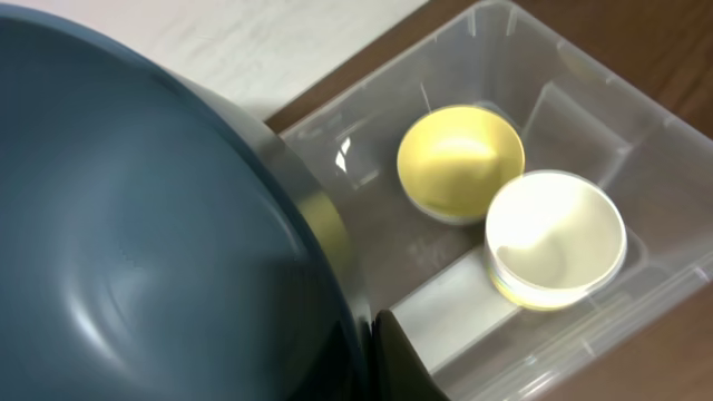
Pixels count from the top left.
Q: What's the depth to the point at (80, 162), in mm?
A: Roughly 125mm from the viewpoint.
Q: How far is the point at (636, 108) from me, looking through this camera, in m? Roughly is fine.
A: The camera is 0.27m from the point at (636, 108).
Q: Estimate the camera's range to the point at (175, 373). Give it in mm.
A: 142mm from the camera.
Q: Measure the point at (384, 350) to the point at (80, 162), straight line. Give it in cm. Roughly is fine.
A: It comes to 12cm.
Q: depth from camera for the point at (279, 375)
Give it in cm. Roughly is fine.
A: That's 14cm.
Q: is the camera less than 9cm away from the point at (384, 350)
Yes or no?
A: yes
